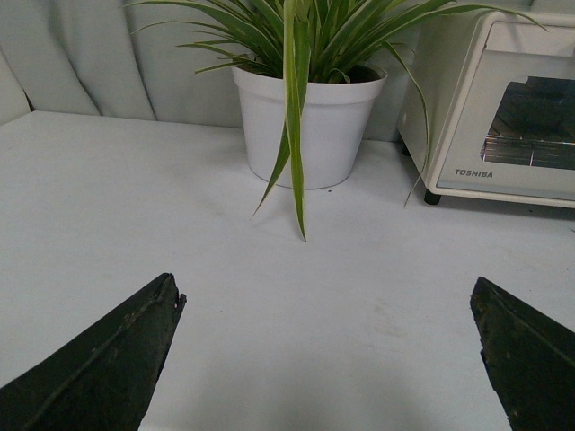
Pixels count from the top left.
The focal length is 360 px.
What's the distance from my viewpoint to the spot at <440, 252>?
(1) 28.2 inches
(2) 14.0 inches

2

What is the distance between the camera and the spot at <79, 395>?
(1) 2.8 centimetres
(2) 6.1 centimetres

2

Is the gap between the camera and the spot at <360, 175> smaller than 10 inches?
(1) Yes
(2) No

2

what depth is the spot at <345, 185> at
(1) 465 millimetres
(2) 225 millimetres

1

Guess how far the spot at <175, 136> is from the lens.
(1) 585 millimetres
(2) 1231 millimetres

1

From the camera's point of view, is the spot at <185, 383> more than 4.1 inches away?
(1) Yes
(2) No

1

